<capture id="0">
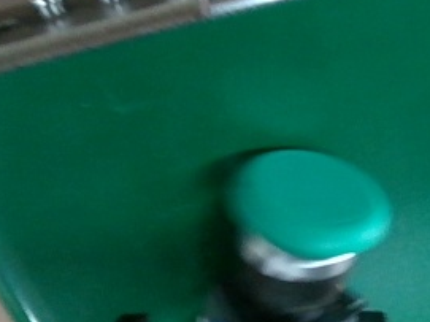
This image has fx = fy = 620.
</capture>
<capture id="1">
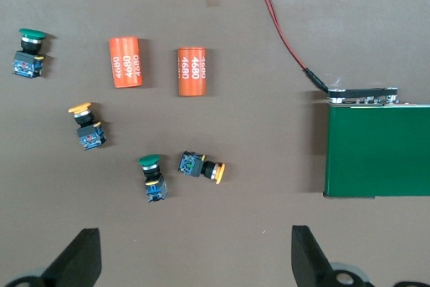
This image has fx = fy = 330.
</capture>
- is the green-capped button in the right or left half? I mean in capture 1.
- left
